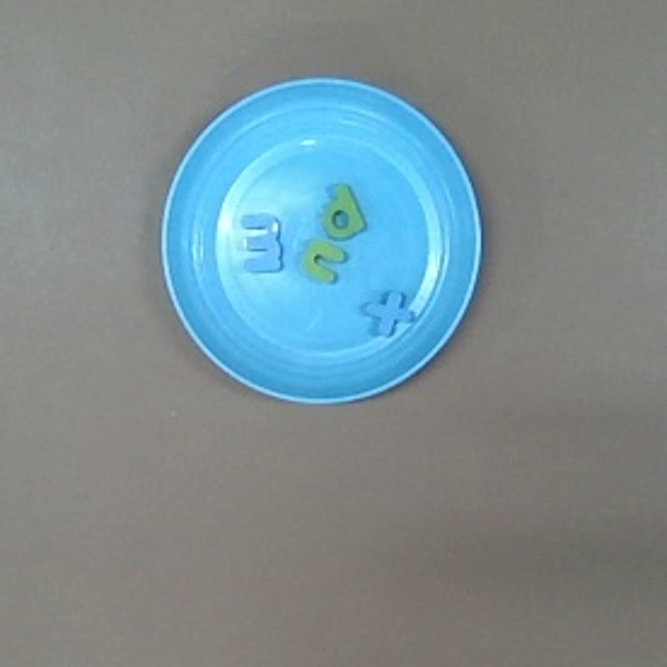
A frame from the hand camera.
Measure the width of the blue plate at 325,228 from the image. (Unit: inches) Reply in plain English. My estimate is 7.8 in.
